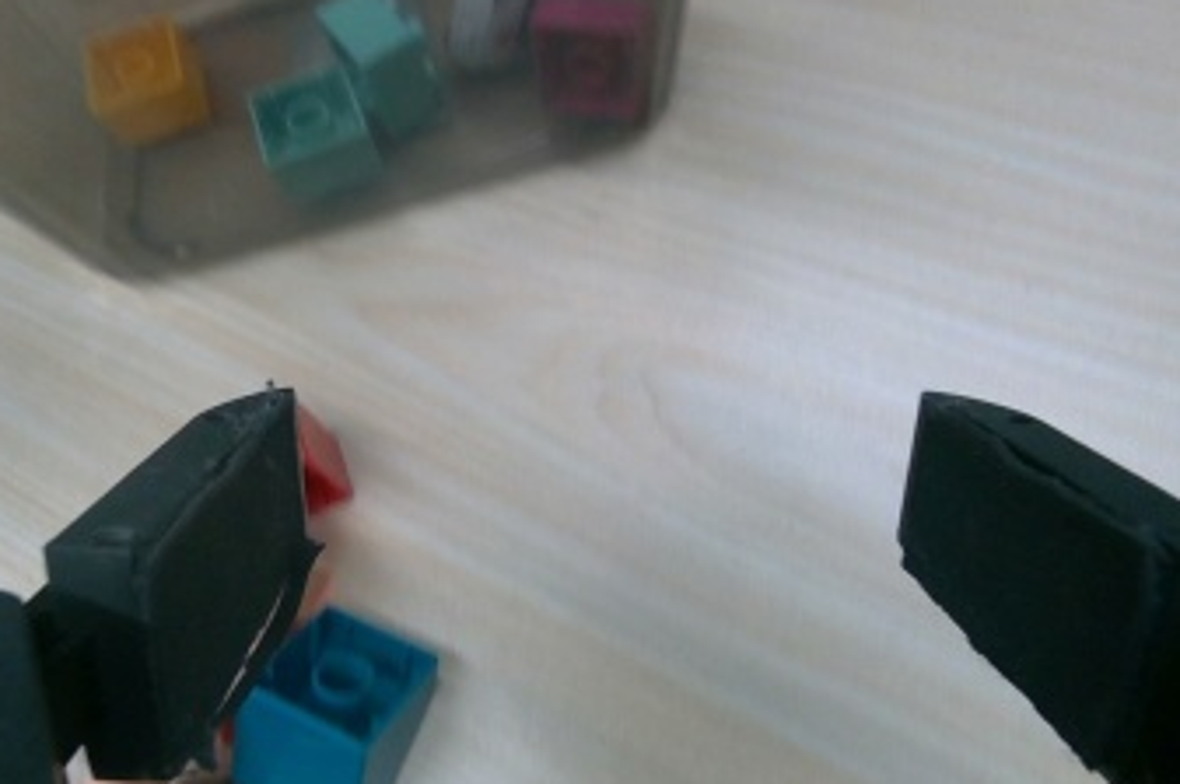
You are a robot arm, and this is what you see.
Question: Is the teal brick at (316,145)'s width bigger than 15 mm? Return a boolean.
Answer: true

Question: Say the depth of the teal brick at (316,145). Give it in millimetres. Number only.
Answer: 205

